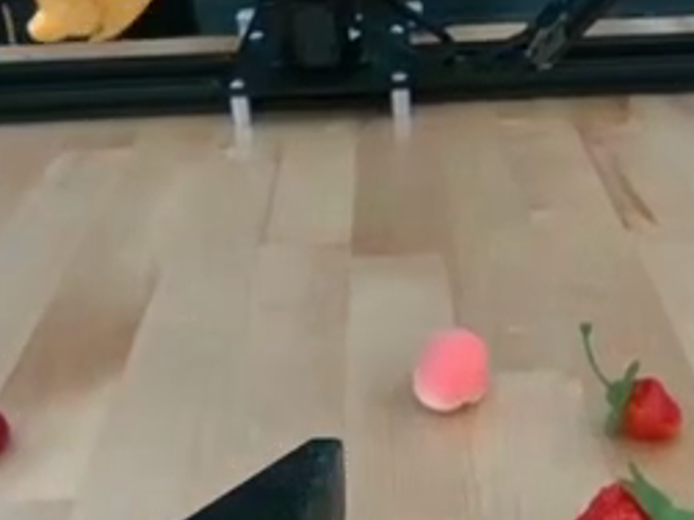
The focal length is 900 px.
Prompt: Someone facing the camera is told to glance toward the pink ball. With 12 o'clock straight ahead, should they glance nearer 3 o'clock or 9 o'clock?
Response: 9 o'clock.

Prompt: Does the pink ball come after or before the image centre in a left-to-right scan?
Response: After.

